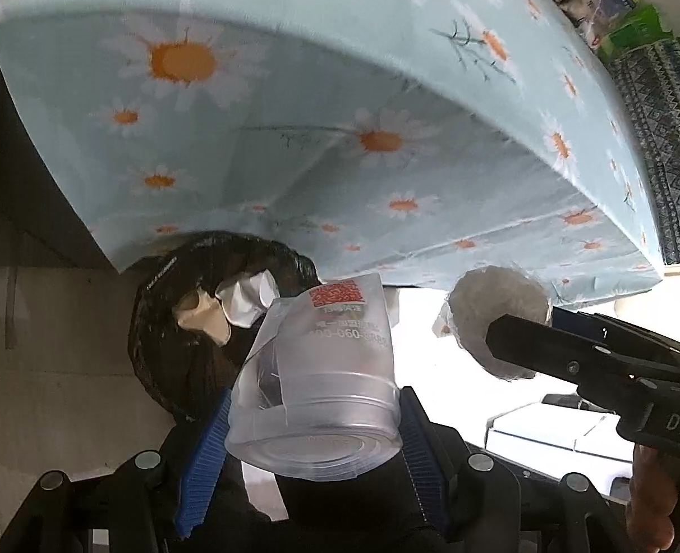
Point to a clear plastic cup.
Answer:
[320, 382]

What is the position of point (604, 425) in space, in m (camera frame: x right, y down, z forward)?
(1.161, 0.596, 1.067)

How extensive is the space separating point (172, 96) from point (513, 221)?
0.892ft

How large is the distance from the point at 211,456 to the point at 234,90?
137 mm

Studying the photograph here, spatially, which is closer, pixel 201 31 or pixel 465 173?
pixel 201 31

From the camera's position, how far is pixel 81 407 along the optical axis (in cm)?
66.7

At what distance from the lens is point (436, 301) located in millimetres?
1268

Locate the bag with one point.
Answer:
[481, 299]

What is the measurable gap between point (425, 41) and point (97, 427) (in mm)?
1002

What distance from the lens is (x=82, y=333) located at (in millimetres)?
698

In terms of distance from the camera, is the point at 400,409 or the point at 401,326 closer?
the point at 400,409

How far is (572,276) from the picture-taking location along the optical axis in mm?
519

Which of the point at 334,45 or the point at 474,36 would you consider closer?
the point at 334,45

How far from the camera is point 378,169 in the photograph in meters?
0.207

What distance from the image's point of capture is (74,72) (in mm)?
89

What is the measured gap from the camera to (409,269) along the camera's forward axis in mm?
513

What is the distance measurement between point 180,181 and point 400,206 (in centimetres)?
16.7

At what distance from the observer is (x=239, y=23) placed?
0.292 ft

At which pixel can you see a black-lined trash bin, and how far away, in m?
[170,337], 0.427 m

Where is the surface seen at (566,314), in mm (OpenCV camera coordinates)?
(124, 17, 159)
